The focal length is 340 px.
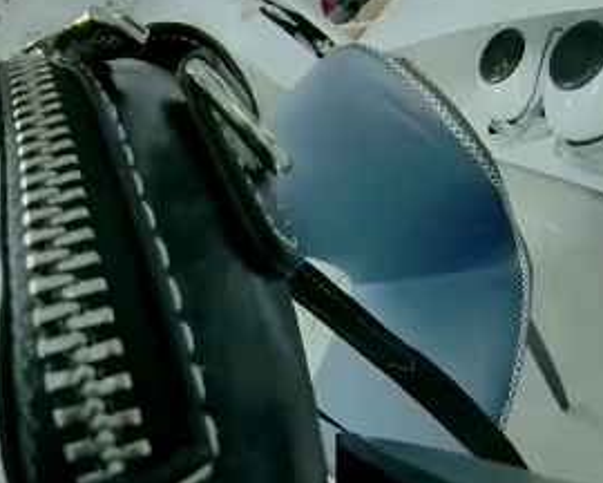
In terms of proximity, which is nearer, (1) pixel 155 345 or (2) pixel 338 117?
(1) pixel 155 345

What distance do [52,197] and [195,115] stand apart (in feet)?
0.20

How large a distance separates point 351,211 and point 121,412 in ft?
1.93

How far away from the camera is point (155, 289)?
0.08 meters

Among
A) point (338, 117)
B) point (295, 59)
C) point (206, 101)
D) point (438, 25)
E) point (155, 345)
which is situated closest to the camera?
point (155, 345)

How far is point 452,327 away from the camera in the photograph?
577 mm

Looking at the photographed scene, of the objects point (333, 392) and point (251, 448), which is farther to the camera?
point (333, 392)

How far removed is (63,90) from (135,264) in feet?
0.22

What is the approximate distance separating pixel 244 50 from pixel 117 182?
479.9 centimetres

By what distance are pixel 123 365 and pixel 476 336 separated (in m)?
0.58

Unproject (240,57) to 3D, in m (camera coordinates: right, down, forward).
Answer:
(-0.661, -2.415, 4.180)

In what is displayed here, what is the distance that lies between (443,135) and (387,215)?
192 millimetres

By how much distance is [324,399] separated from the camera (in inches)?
25.97

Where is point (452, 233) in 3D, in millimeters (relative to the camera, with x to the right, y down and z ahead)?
(237, -14, 556)

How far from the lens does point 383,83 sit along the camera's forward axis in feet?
1.51

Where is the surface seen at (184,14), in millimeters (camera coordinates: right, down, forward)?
(-1341, -3117, 3993)

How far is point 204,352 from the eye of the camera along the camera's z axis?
0.270ft

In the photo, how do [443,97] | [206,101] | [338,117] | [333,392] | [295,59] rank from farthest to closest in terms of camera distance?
[295,59], [333,392], [338,117], [443,97], [206,101]

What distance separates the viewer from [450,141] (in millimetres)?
423

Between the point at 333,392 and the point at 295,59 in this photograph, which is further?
the point at 295,59

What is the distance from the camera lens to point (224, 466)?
72mm

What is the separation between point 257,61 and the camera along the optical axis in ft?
13.77

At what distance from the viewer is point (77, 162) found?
0.264 feet
